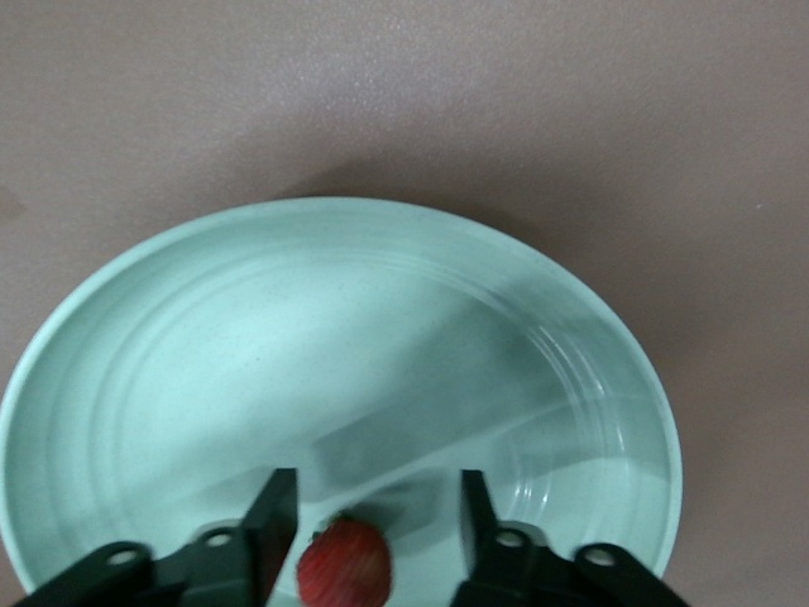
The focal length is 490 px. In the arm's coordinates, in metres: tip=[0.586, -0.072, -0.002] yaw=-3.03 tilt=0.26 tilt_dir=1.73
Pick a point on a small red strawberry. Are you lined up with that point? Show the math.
Small red strawberry: at (344, 564)
Where the gripper would land: (377, 494)
Gap right in the image ≈ -0.010 m
Gap up in the image ≈ -0.007 m
Image right, in the arm's axes = (cos(yaw), sin(yaw)) = (cos(-3.03), sin(-3.03)) = (-0.994, -0.111)
Image up, in the arm's axes = (-sin(yaw), cos(yaw)) = (0.111, -0.994)
Move = gap right × image right + gap up × image up = -0.010 × (-0.994, -0.111) + (-0.007) × (0.111, -0.994) = (0.009, 0.008) m
Target = tip + move = (0.586, -0.072) + (0.009, 0.008) = (0.595, -0.064) m
Length of the move = √(0.009² + 0.008²) = 0.012 m
Lined up (within 0.02 m)? 0.012 < 0.02, so yes
